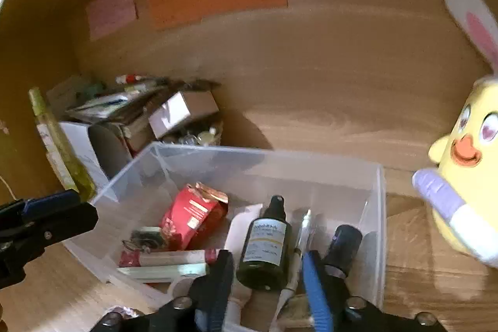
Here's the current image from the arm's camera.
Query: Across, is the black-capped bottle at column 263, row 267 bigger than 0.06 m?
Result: no
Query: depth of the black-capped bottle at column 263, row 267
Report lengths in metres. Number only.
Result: 0.172
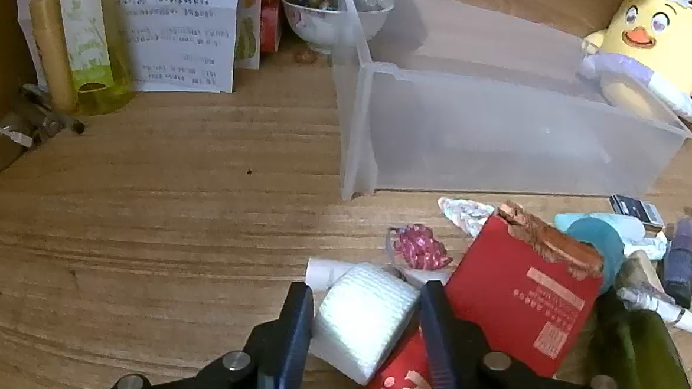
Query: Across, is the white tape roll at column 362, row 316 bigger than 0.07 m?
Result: no
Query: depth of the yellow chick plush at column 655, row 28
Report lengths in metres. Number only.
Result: 0.278
